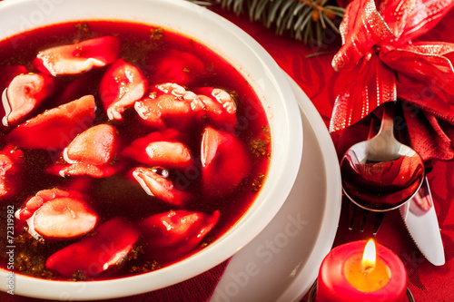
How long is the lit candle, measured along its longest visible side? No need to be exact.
0.04 metres
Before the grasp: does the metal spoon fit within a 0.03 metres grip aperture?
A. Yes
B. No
B
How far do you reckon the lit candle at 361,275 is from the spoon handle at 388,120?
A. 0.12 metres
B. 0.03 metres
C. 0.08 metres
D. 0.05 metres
A
